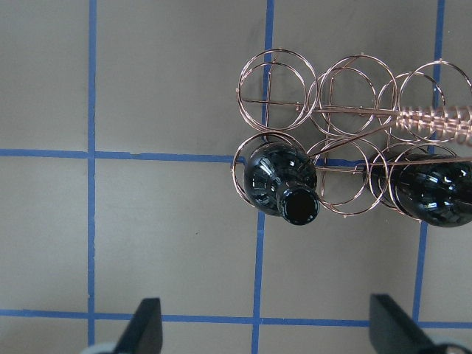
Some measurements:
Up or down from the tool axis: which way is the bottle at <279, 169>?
The gripper should go up.
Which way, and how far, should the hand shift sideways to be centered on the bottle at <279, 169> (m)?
My estimate is 0.026 meters right.
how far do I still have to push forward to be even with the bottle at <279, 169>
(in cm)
16.0 centimeters ahead.
